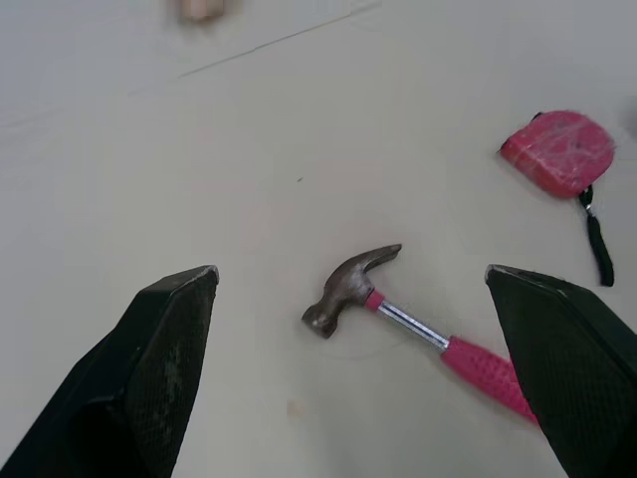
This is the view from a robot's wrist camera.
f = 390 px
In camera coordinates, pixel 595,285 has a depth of 241 mm.
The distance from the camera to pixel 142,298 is 74 mm.
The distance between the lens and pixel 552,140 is 261 mm.
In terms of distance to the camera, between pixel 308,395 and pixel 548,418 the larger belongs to pixel 308,395.
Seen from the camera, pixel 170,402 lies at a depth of 70 mm.
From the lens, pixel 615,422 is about 61 mm away.
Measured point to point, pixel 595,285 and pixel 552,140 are 98 mm apart.
